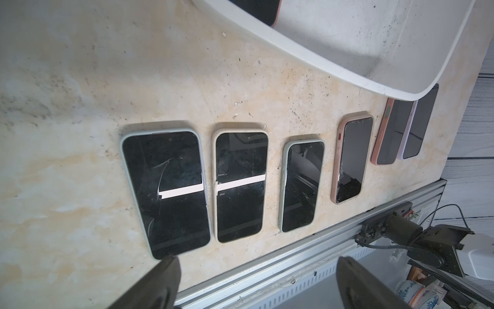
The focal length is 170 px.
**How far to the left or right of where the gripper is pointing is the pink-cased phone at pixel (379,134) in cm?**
right 24.5cm

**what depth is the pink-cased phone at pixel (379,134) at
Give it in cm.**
about 33.0cm

